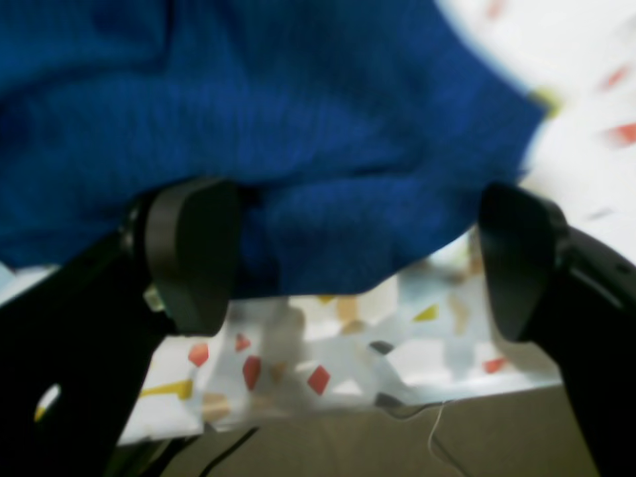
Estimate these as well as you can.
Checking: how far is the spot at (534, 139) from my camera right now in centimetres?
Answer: 11.1
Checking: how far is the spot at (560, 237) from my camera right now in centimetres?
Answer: 6.3
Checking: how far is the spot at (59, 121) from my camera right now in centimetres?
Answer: 10.6
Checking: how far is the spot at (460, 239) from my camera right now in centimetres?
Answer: 11.7
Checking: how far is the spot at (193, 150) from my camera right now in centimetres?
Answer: 10.6
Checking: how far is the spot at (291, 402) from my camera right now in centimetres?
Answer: 13.7
